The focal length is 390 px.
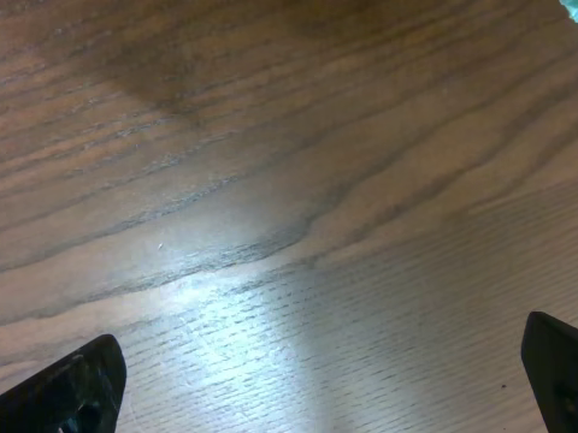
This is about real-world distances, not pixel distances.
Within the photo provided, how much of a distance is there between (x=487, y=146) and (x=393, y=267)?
73 millimetres

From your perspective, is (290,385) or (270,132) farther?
(290,385)

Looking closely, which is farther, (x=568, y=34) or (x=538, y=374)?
(x=568, y=34)

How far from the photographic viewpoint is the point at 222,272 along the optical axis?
18.2 centimetres

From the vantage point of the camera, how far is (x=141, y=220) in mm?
170

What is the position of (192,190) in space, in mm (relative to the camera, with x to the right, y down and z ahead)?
(-41, -11, 168)

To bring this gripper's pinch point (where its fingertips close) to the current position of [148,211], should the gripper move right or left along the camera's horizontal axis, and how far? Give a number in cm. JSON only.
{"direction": "left", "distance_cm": 6.4}

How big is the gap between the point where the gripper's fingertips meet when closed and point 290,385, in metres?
0.126

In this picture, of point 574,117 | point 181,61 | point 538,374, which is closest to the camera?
point 538,374

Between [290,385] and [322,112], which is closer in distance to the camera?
[322,112]

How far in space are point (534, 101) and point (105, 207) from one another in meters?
0.195

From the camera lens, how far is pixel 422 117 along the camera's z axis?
168 millimetres

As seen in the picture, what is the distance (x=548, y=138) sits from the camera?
0.585 feet

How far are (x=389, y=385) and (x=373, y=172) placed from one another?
124mm

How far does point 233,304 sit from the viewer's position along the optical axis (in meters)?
0.188

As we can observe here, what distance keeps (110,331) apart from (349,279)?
11.5 centimetres

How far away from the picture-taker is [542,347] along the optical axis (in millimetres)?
78

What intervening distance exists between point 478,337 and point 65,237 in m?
0.213

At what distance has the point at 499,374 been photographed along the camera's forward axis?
0.734 ft

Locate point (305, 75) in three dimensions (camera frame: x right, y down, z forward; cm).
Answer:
(0.7, -5.7, 15.8)

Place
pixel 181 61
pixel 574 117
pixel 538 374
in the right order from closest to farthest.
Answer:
pixel 538 374 → pixel 181 61 → pixel 574 117

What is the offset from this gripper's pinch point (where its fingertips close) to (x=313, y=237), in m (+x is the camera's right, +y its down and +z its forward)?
(0.007, -0.025, 0.087)

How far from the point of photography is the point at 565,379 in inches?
2.80

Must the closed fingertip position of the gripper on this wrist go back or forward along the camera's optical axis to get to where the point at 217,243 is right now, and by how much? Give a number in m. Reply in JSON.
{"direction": "forward", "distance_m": 0.083}

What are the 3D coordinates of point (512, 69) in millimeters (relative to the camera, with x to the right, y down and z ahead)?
(99, -65, 166)

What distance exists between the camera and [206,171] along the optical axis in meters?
0.166

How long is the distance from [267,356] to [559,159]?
17.5 cm
